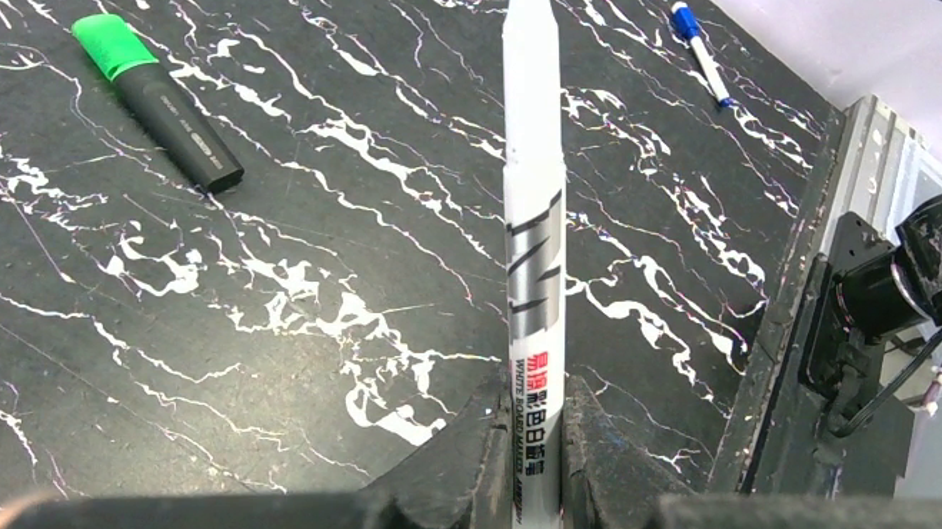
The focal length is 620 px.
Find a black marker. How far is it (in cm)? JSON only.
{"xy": [169, 117], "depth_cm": 31.8}
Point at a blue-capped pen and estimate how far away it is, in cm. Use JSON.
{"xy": [682, 17], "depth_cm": 56.6}
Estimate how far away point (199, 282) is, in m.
0.308
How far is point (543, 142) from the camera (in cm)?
9.2
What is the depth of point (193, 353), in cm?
29.5
